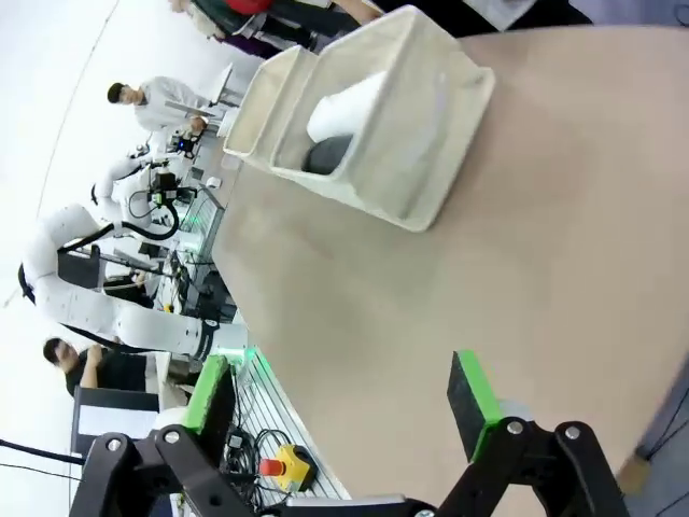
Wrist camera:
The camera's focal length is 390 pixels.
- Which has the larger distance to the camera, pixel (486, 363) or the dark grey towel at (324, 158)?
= dark grey towel at (324, 158)
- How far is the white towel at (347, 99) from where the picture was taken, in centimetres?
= 52.2
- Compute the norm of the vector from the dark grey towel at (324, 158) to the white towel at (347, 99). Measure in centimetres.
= 9.8
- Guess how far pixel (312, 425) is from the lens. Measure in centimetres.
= 52.2
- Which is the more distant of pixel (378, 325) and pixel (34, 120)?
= pixel (34, 120)
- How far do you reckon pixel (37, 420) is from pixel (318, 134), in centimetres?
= 387.1
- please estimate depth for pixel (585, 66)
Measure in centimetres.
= 30.4
